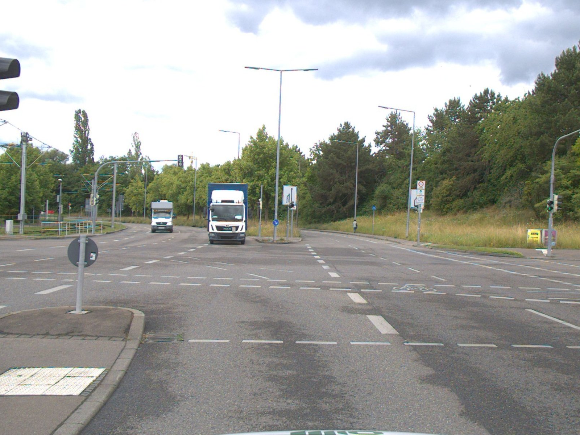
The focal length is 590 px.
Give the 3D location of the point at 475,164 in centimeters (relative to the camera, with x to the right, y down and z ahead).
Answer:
(2087, -570, 6534)

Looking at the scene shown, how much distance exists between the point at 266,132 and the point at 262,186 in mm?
6014

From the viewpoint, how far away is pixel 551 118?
50.3 m

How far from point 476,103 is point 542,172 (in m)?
18.7

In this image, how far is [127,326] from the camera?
7.79 m

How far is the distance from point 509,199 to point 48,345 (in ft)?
163

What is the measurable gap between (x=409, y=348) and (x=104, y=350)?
354 centimetres

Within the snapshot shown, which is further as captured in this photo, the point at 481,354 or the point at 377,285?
the point at 377,285

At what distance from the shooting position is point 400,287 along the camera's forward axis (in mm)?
13716

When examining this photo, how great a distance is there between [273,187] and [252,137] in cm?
544

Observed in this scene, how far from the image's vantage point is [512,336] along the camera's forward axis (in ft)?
25.4

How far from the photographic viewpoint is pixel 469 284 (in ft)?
48.8

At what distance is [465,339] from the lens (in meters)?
7.53

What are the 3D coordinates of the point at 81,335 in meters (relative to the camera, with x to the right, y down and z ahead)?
(-2.61, 1.40, 7.42)

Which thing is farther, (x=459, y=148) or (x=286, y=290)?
(x=459, y=148)

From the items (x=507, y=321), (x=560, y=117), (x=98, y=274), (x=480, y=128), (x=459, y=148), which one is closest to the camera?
(x=507, y=321)

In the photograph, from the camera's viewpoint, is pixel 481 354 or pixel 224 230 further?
pixel 224 230

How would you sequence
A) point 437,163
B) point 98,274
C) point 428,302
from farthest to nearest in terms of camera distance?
1. point 437,163
2. point 98,274
3. point 428,302

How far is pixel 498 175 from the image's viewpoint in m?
65.1

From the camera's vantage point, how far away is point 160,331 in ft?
25.7

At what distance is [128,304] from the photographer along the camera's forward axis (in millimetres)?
10131

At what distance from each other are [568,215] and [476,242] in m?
14.5

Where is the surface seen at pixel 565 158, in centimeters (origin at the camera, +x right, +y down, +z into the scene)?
(2191, -444, 4596)
